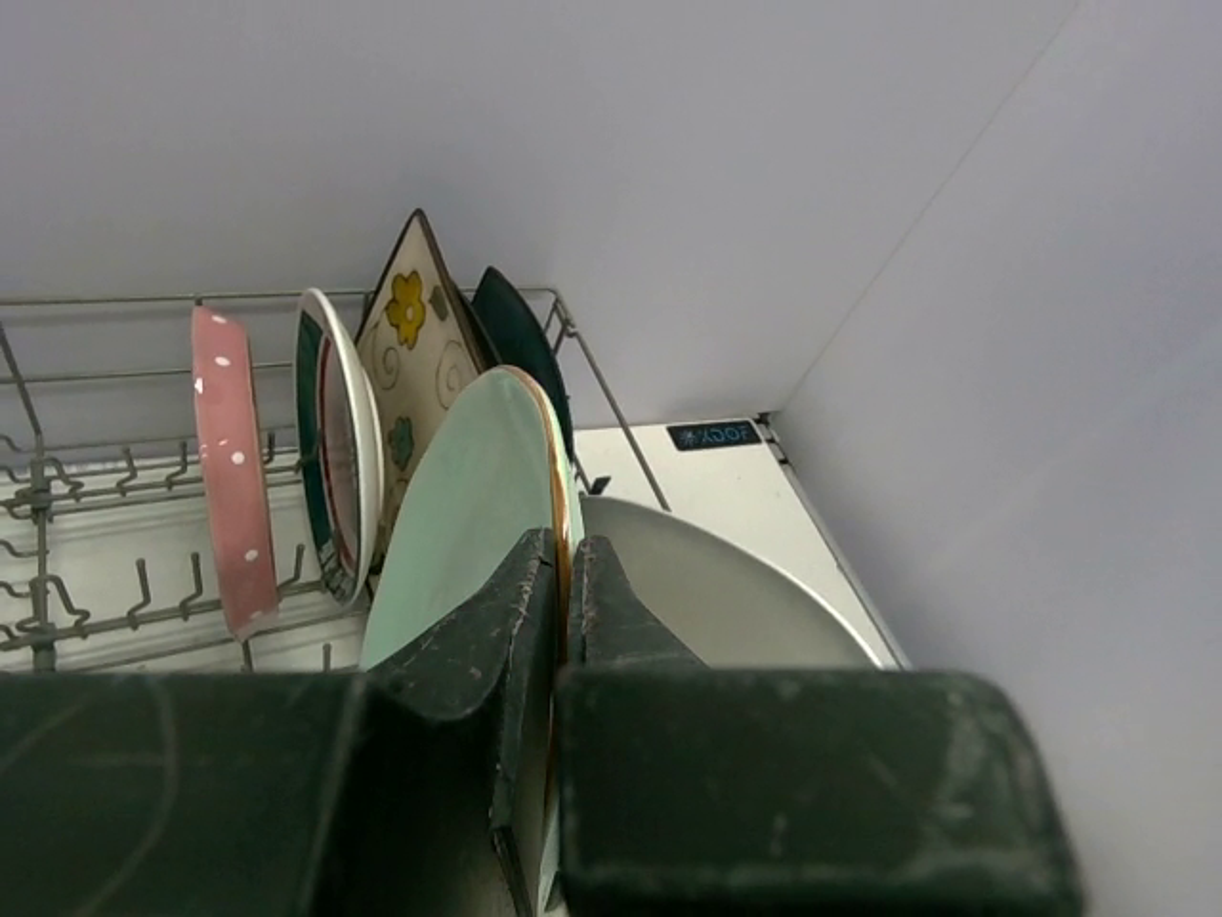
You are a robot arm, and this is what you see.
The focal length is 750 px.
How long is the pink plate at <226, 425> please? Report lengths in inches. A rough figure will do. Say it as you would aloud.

Seven inches.

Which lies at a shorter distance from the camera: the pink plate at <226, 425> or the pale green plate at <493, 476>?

The pale green plate.

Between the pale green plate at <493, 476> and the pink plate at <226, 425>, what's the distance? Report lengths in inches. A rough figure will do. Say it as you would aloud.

Nine inches.

